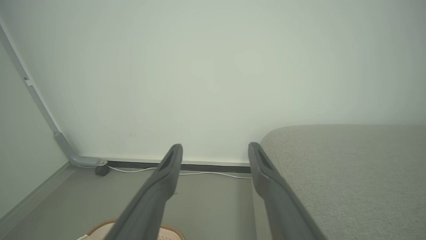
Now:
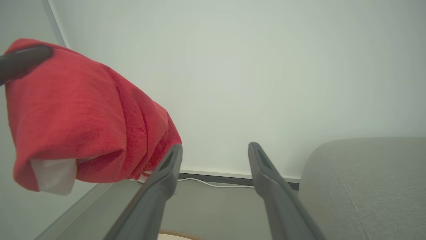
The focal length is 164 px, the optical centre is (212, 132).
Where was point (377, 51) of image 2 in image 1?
[322, 47]
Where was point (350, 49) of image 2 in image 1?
[299, 44]
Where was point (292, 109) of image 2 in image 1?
[248, 99]
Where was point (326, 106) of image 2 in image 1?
[278, 96]
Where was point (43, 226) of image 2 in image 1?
out of view
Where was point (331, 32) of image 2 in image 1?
[283, 26]
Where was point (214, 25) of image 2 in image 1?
[171, 9]
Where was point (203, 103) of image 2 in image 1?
[163, 90]
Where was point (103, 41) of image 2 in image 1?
[47, 17]
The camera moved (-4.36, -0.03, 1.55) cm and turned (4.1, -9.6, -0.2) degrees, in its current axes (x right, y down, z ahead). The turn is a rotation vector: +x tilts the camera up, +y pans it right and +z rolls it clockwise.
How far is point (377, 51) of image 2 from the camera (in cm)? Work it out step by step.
Same point in image 1: (322, 47)
Lens distortion: too large to triangulate
Depth ≈ 43.6 cm
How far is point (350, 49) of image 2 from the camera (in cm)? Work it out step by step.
Same point in image 1: (299, 44)
Lens distortion: too large to triangulate
Depth ≈ 45.5 cm
